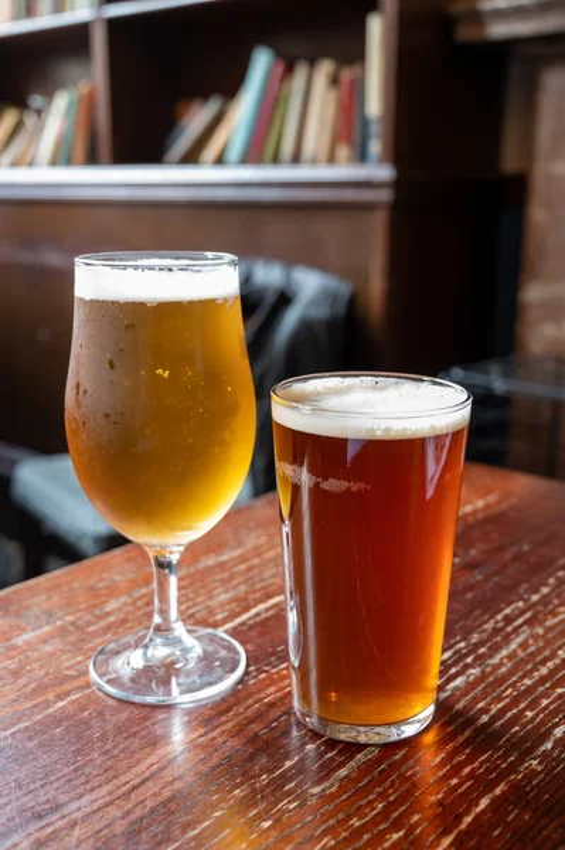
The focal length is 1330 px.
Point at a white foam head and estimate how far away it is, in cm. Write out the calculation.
Pixel: (371, 407)
Opposite edges: (272, 405), (469, 408)
Size in the image = √((469 − 272)² + (408 − 405)²) = 197 px
Physical size ≈ 8.8 cm
Depth = focal length × physical size / size in the image = 1330 × 8.8 / 197 = 59.4 cm
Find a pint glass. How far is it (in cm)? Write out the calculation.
Pixel: (368, 543)
Opposite edges: (363, 741), (374, 373)
Size in the image = √((374 − 363)² + (741 − 373)²) = 368 px
Physical size ≈ 16.3 cm
Depth = focal length × physical size / size in the image = 1330 × 16.3 / 368 = 58.9 cm
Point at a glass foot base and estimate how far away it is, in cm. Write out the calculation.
Pixel: (169, 669)
Opposite edges: (91, 673), (245, 665)
Size in the image = √((245 − 91)² + (673 − 665)²) = 154 px
Physical size ≈ 7.6 cm
Depth = focal length × physical size / size in the image = 1330 × 7.6 / 154 = 65.6 cm
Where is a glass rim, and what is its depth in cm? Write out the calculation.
Pixel: (363, 412)
Opposite edges: (271, 394), (472, 398)
Size in the image = √((472 − 271)² + (398 − 394)²) = 201 px
Physical size ≈ 8.7 cm
Depth = focal length × physical size / size in the image = 1330 × 8.7 / 201 = 57.6 cm
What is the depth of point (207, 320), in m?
0.64
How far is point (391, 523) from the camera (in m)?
0.57
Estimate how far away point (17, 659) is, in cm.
66.5
